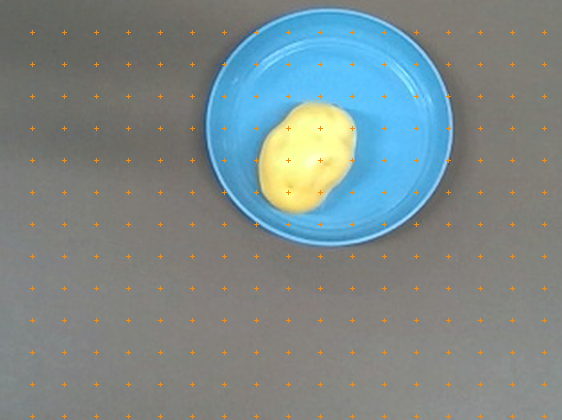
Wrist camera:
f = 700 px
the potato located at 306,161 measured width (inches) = 2.5
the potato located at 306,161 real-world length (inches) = 3.6
